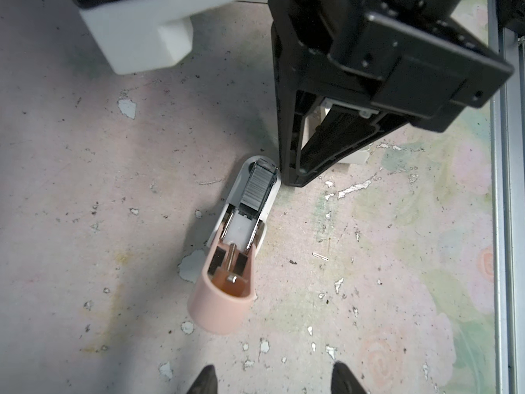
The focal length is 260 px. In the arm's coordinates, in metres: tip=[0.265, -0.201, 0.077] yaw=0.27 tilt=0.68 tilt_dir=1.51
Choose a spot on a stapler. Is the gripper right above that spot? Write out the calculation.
Stapler: at (223, 305)
Spot straight below the gripper: (240, 334)
Error right in the picture ≈ -0.017 m
Error up in the picture ≈ 0.023 m
Picture right, in the arm's axes = (cos(yaw), sin(yaw)) = (cos(0.27), sin(0.27)) = (0.964, 0.267)
Picture up, in the arm's axes = (-sin(yaw), cos(yaw)) = (-0.267, 0.964)
Move = error right * picture right + error up * picture up = -0.017 * (0.964, 0.267) + 0.023 * (-0.267, 0.964) = (-0.023, 0.018) m
Goal = tip + move = (0.265, -0.201) + (-0.023, 0.018) = (0.242, -0.183) m
Distance to move = sqrt((-0.023)^2 + 0.018^2) = 0.029 m
Lined up (within 0.02 m)? 0.029 >= 0.02, so no
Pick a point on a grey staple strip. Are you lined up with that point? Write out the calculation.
Grey staple strip: at (258, 183)
Spot straight below the gripper: (240, 334)
Error right in the picture ≈ 0.007 m
Error up in the picture ≈ 0.086 m
Picture right, in the arm's axes = (cos(yaw), sin(yaw)) = (cos(0.27), sin(0.27)) = (0.964, 0.267)
Picture up, in the arm's axes = (-sin(yaw), cos(yaw)) = (-0.267, 0.964)
Move = error right * picture right + error up * picture up = 0.007 * (0.964, 0.267) + 0.086 * (-0.267, 0.964) = (-0.016, 0.085) m
Goal = tip + move = (0.265, -0.201) + (-0.016, 0.085) = (0.249, -0.116) m
Distance to move = sqrt((-0.016)^2 + 0.085^2) = 0.086 m
Lined up (within 0.02 m)? 0.086 >= 0.02, so no
